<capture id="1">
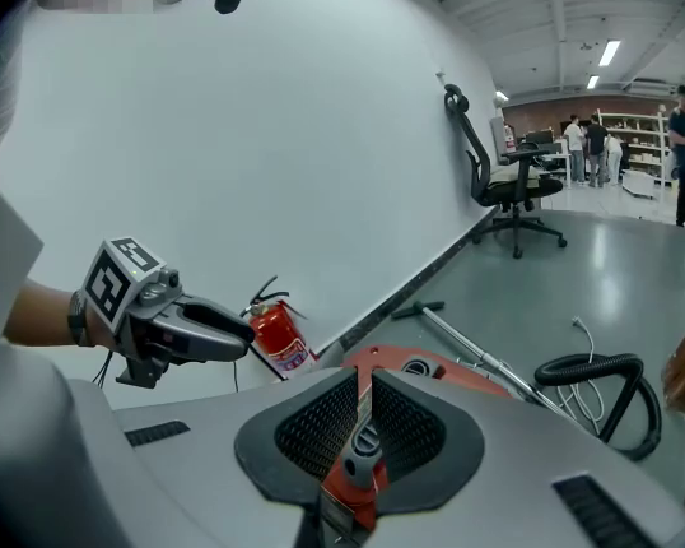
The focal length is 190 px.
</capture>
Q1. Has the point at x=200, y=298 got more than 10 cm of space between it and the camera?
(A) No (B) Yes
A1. B

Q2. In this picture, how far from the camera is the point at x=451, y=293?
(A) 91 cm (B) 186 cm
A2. A

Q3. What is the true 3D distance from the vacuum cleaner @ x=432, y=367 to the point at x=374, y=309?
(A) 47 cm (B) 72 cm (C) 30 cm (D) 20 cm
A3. B

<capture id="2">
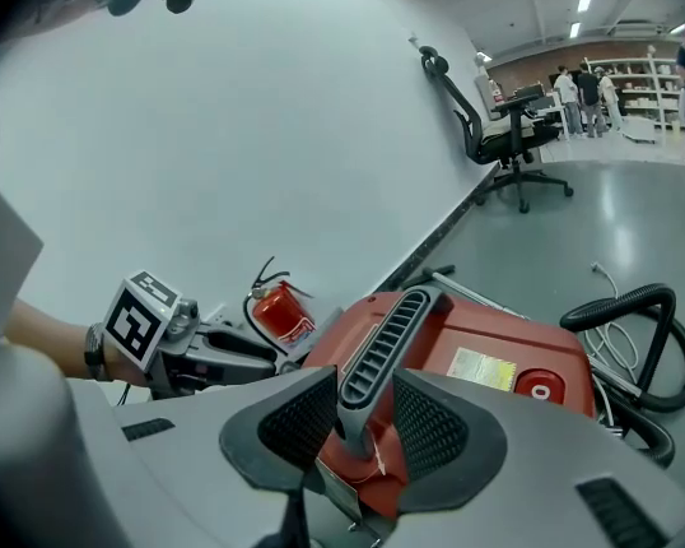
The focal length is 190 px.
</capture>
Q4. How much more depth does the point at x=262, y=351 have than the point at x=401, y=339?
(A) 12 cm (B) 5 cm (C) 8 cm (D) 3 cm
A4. A

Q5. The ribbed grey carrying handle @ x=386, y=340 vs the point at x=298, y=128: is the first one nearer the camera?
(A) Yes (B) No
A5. A

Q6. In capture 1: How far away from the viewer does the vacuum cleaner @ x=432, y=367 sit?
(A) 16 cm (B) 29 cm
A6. A

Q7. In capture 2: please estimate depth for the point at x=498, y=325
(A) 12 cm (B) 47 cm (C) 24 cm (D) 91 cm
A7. A

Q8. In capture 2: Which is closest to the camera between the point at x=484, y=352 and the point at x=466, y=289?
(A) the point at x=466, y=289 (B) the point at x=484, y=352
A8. B

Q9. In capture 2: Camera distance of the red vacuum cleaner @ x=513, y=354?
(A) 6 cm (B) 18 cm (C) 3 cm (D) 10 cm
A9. D

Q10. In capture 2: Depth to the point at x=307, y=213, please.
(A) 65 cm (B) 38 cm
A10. A

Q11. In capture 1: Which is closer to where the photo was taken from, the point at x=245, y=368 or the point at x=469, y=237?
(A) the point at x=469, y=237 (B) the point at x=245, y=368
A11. B

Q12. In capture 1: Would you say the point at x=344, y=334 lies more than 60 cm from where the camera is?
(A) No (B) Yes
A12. B

